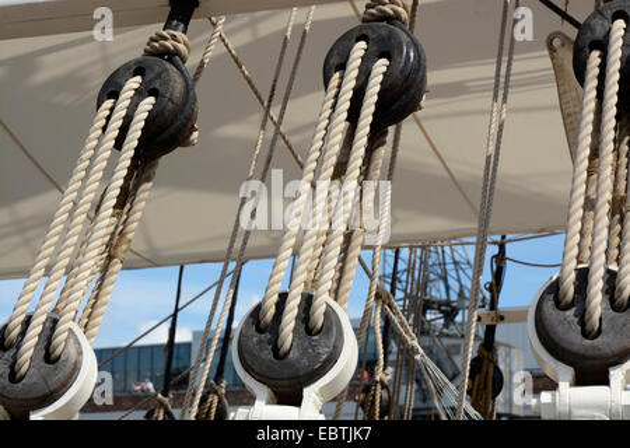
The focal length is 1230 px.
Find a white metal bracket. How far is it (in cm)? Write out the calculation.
Pixel: (308, 392)
Opposite edges: (231, 419), (357, 350)
Size in the image = √((357 − 231)² + (419 − 350)²) = 144 px
Actual size ≈ 31.8 cm
Depth = focal length × actual size ÷ size in the image = 1230 × 31.8 ÷ 144 = 271.6 cm
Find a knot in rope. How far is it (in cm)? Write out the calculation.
Pixel: (168, 45)
Opposite edges: (147, 44), (189, 45)
Size in the image = √((189 − 147)² + (45 − 44)²) = 42 px
Actual size ≈ 11.8 cm
Depth = focal length × actual size ÷ size in the image = 1230 × 11.8 ÷ 42 = 345.6 cm
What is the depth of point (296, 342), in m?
2.764
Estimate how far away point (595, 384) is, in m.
2.671
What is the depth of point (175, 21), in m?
3.597
